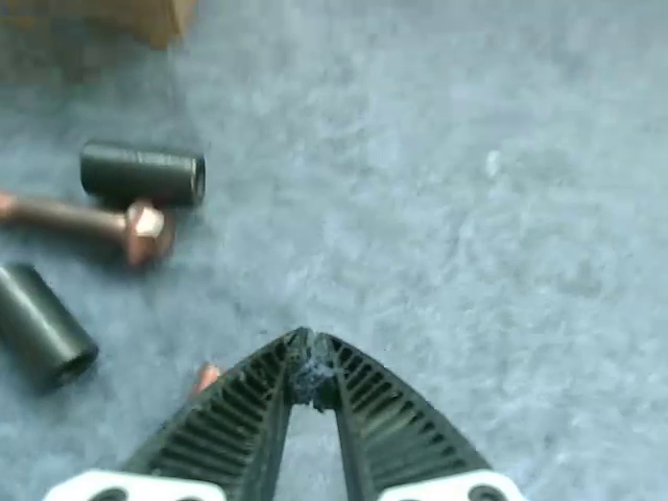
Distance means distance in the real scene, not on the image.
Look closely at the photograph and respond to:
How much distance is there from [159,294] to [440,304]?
0.307 feet

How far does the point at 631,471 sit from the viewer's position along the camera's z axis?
0.519 ft

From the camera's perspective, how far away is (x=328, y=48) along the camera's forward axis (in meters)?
0.182

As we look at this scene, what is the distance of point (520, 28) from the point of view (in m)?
0.198

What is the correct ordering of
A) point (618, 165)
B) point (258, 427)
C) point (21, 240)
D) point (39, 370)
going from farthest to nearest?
point (618, 165) → point (21, 240) → point (39, 370) → point (258, 427)

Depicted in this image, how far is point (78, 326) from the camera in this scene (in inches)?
5.45

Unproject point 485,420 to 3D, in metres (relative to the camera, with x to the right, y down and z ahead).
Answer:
(0.046, 0.056, 0.156)

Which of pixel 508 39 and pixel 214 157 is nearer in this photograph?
pixel 214 157

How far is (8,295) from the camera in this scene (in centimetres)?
13.0

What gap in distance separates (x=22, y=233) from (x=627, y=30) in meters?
0.251

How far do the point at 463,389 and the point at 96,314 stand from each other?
120 millimetres

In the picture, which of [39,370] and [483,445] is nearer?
[39,370]

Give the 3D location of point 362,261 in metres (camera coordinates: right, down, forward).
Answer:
(0.006, 0.004, 0.163)

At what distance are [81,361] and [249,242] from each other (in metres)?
0.061

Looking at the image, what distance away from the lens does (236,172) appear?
165mm

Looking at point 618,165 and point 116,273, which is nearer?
point 116,273

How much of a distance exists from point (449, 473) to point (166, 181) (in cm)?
11.4

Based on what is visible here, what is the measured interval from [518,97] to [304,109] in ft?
0.283

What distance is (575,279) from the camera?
0.570 ft

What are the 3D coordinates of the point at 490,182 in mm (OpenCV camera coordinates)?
(55, -26, 178)

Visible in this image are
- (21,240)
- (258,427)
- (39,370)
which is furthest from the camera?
(21,240)

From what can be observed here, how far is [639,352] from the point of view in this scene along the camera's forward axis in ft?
0.557

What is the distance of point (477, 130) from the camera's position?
18.3cm
